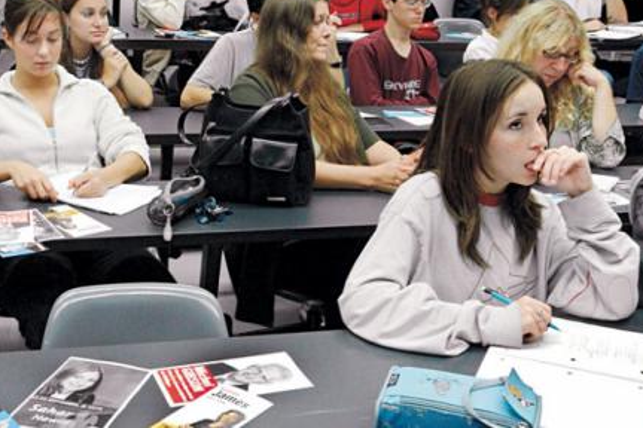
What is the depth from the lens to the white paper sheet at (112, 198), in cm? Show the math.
Edges: (51, 180), (157, 196)
Physical span across the view: about 31.5 cm
Span in pixels = sqrt((157 - 51)^2 + (196 - 180)^2) = 107 px
Focal length: about 940 px
Distance from the camera = focal length * physical span / span in pixels = 940 * 31.5 / 107 = 276.7 cm
